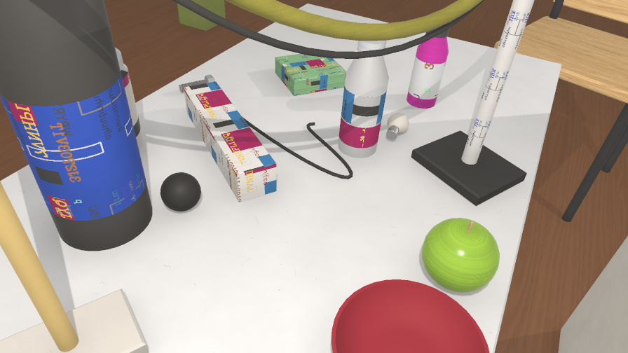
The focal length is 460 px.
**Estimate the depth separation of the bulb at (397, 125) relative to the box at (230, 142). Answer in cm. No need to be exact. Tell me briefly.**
The bulb at (397, 125) is 8cm farther back.

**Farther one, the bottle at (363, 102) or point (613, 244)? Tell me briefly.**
It's point (613, 244).

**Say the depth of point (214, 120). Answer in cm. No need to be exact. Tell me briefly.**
53cm.

